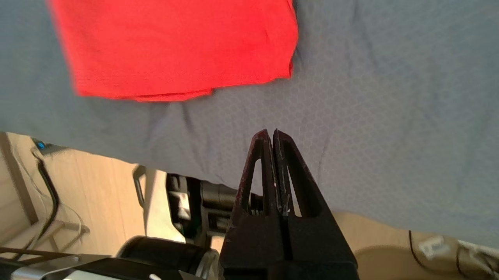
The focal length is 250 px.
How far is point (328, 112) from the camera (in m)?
0.224
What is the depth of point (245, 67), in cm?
23.2
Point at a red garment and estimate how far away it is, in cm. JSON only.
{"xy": [154, 49], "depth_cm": 23.8}
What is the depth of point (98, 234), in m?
1.269
